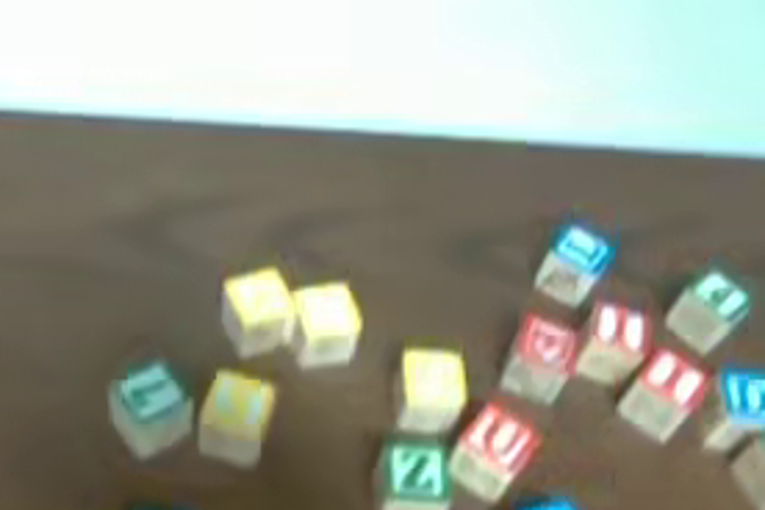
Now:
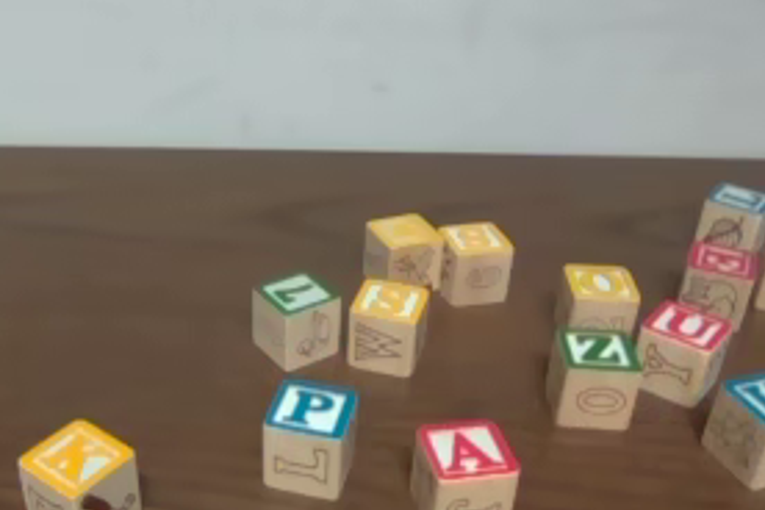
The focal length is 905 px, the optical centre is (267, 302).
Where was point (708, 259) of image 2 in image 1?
[535, 343]
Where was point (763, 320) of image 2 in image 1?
[577, 388]
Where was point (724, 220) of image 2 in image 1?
[563, 270]
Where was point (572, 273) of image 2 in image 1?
[410, 360]
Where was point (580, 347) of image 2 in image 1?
[402, 468]
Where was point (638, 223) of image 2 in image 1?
[489, 244]
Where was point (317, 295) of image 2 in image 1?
[170, 395]
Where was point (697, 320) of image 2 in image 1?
[510, 429]
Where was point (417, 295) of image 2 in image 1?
[265, 390]
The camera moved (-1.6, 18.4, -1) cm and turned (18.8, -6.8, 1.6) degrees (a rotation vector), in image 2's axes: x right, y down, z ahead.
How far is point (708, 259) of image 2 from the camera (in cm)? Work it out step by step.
Match in image 1: (535, 343)
Lens distortion: small
Corrected for the turn = (535, 343) rotated by (-18.8, 6.8, -1.6) degrees = (688, 656)
Shift in y = 656 − 259 = 397 px
Pixels from centre = 656 − 302 = 354 px
Depth = (focal length × move down − pixels from centre × move ahead) / shift = (905 × 18.4 − 354 × (-1)) / 397 = (16652 − (-354)) / 397 = 17006 / 397 = 42.8 cm
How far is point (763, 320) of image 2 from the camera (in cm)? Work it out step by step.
Match in image 1: (577, 388)
Lens distortion: small
Corrected for the turn = (577, 388) rotated by (-18.8, 6.8, -1.6) degrees = (747, 711)
Shift in y = 711 − 320 = 391 px
Pixels from centre = 711 − 302 = 409 px
Depth = (focal length × move down − pixels from centre × move ahead) / shift = (905 × 18.4 − 409 × (-1)) / 391 = (16652 − (-409)) / 391 = 17061 / 391 = 43.6 cm
